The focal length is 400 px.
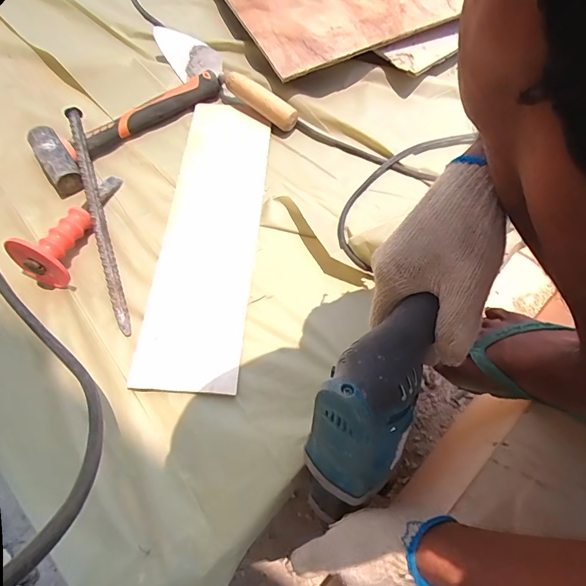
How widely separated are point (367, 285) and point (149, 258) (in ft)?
0.923

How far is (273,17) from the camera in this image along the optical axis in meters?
0.616

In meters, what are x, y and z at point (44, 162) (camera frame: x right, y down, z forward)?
(-0.318, -0.166, 0.509)

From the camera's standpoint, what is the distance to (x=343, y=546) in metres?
0.337

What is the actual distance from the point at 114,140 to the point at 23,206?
0.487ft

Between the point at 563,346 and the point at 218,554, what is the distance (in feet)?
1.383

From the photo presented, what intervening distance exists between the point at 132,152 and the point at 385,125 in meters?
0.369

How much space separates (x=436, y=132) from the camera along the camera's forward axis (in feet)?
1.895

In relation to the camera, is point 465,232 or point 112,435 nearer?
point 465,232

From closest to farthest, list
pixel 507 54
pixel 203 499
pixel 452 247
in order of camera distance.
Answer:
1. pixel 507 54
2. pixel 452 247
3. pixel 203 499

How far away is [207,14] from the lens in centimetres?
65.8

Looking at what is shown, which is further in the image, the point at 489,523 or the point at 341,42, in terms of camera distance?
the point at 341,42

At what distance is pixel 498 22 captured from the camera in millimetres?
161

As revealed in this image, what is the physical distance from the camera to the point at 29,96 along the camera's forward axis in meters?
0.567

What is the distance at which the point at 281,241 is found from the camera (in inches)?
20.62

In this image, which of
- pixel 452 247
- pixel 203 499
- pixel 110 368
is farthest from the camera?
pixel 110 368

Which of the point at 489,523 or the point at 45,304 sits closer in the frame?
the point at 489,523

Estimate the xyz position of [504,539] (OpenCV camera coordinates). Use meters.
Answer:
(0.159, 0.185, 0.298)

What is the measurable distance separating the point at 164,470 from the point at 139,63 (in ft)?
1.830

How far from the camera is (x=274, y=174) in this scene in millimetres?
558

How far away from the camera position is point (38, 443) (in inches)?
16.63

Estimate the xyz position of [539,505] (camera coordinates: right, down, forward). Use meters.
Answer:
(0.260, 0.223, 0.419)

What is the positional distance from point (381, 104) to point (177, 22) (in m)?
0.371
